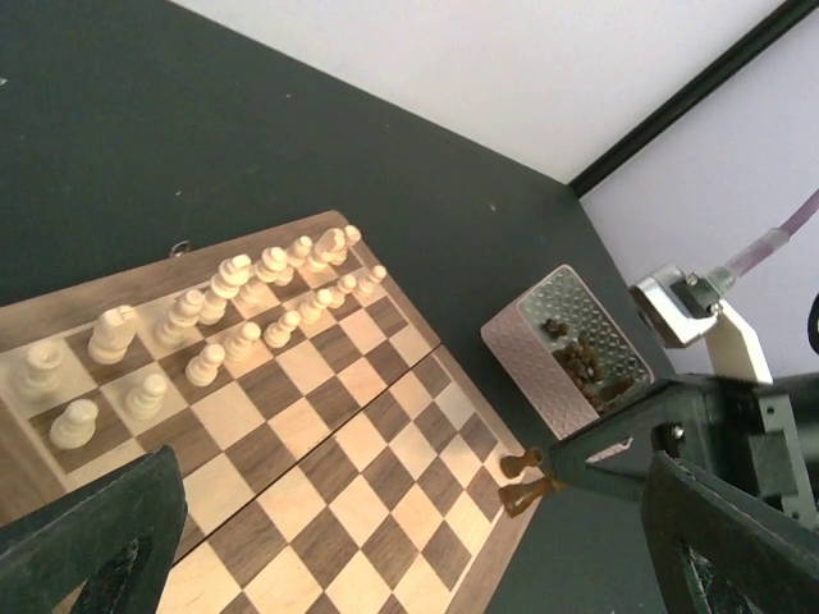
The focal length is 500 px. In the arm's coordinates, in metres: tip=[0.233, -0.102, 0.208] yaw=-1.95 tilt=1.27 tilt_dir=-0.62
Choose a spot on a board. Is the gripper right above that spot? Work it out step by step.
Board: at (339, 453)
Where the gripper would land: below the picture
Error right in the picture ≈ 0.076 m
Error up in the picture ≈ 0.098 m
Picture right, in the arm's axes = (cos(yaw), sin(yaw)) = (cos(-1.95), sin(-1.95)) = (-0.370, -0.929)
Picture up, in the arm's axes = (-sin(yaw), cos(yaw)) = (0.929, -0.370)
Move = error right × picture right + error up × picture up = 0.076 × (-0.370, -0.929) + 0.098 × (0.929, -0.370) = (0.063, -0.107) m
New position = tip + move = (0.233, -0.102) + (0.063, -0.107) = (0.296, -0.209) m
Distance to move = √(0.063² + (-0.107)²) = 0.124 m
Lined up (within 0.02 m)? 0.124 ≥ 0.02, so no
